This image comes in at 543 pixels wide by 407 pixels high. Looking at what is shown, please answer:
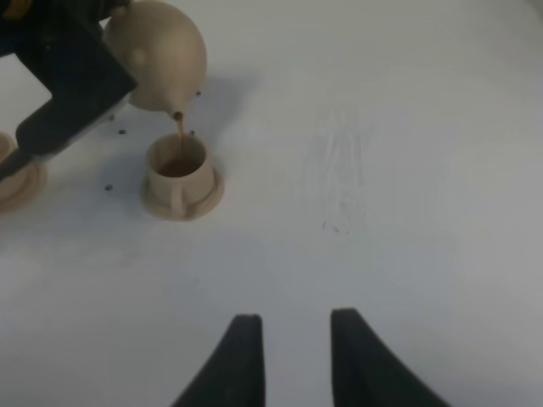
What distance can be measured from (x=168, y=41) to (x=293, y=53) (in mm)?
275

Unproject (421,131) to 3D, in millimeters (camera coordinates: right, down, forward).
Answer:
(149, -74, 506)

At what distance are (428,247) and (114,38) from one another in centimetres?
28.3

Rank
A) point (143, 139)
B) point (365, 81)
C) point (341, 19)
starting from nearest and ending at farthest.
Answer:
point (143, 139), point (365, 81), point (341, 19)

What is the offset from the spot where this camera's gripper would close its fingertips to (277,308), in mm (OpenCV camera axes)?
(1, 45, 263)

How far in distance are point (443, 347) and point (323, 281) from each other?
96 millimetres

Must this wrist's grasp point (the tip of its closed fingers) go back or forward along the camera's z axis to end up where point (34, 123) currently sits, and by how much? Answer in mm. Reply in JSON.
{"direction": "forward", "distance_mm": 145}

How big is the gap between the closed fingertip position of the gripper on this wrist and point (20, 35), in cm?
22.3

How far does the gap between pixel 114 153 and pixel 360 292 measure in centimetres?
26.4

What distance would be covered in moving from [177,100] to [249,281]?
14.7cm

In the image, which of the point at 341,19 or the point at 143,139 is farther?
the point at 341,19

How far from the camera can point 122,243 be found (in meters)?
0.421

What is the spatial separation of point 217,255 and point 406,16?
1.361 ft

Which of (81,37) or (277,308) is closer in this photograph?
(81,37)

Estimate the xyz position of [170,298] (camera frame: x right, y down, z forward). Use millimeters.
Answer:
(-76, 69, 389)

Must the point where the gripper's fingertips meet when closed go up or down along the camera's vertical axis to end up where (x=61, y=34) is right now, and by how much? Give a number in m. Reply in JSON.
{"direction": "up", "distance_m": 0.117}

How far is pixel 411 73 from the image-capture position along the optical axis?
0.566m

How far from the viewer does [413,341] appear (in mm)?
367

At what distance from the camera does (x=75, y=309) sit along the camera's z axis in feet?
1.255

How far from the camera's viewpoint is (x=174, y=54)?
13.56 inches

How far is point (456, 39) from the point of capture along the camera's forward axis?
0.607m

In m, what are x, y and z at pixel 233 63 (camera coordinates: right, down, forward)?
(-0.041, -0.162, 0.579)

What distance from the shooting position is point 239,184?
463 millimetres

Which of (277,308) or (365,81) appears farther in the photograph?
(365,81)

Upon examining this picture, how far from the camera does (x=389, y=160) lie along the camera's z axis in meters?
0.481

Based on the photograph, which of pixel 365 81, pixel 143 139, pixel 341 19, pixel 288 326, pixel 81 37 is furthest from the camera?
pixel 341 19

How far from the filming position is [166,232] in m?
0.428
